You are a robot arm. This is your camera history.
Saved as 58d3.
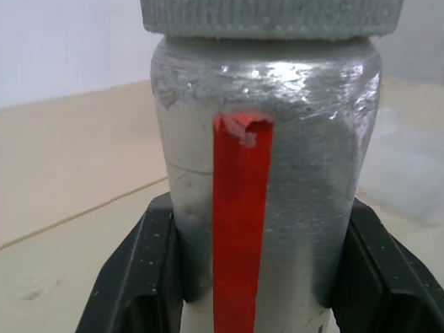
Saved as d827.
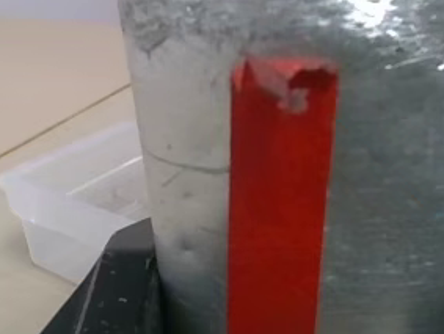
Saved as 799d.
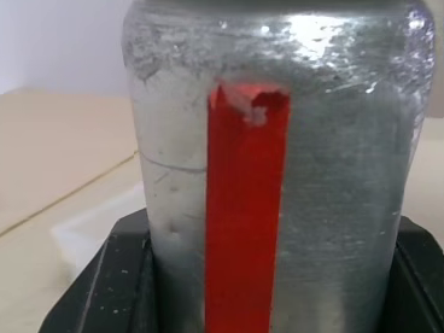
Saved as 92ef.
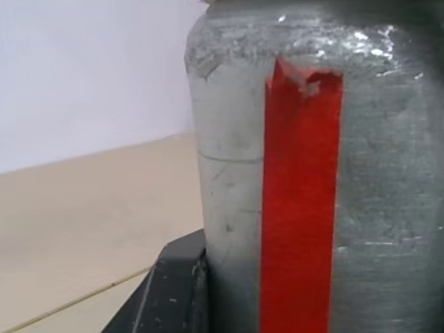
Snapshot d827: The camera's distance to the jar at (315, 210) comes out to 5.7 centimetres.
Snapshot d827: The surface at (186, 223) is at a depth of 6.8 centimetres.
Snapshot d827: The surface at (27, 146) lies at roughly 41.1 centimetres from the camera.
